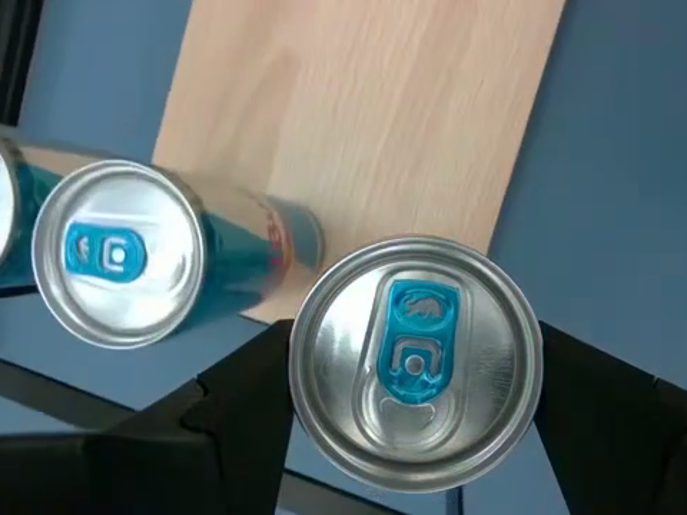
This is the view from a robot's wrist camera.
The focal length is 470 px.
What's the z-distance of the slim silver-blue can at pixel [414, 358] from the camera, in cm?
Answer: 9.3cm
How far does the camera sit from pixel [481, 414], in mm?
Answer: 91mm
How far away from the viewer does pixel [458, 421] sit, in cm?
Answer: 9.2cm
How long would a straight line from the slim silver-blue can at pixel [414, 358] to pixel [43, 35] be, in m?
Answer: 0.369m
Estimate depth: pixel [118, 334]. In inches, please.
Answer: 5.1in
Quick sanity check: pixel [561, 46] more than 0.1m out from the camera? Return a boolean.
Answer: true
